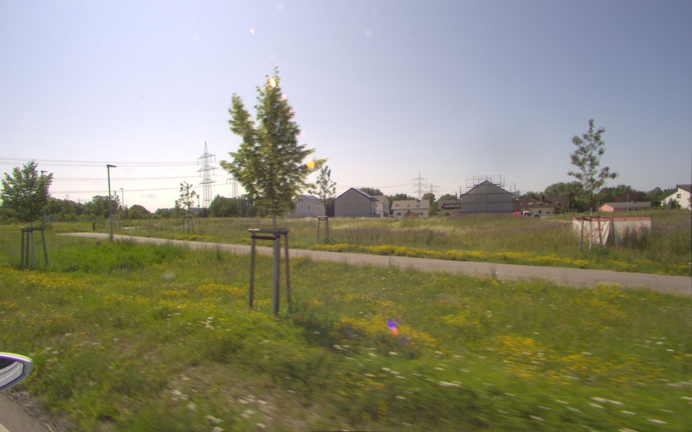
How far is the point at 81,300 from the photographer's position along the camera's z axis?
6.47 m

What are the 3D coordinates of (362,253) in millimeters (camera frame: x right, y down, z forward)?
(824, 1548, 18555)

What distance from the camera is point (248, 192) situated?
6.75 meters

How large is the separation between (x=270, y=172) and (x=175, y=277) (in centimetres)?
769

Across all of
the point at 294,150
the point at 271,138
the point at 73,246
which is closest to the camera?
the point at 271,138

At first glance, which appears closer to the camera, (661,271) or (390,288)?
(390,288)

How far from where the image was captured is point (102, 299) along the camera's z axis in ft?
21.6

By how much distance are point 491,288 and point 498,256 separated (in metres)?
6.35

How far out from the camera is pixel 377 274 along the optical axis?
1190cm

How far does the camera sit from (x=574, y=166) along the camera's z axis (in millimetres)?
15684

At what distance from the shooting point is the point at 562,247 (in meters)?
18.5

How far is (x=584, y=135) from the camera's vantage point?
15.4m

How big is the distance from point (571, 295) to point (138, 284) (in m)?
11.7

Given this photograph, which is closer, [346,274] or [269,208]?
[269,208]

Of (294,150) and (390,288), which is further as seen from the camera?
(390,288)

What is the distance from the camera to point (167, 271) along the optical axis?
13387mm

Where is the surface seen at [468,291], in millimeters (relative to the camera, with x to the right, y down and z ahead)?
(3042, 1639, 8811)

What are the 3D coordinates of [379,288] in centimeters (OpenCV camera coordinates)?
(91, 175, 981)

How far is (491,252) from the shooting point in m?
17.0

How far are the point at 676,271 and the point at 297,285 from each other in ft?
42.4

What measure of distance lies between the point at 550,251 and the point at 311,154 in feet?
49.5

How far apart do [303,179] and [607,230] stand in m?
17.9

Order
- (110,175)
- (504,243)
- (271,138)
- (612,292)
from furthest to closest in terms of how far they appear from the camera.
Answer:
(110,175), (504,243), (612,292), (271,138)
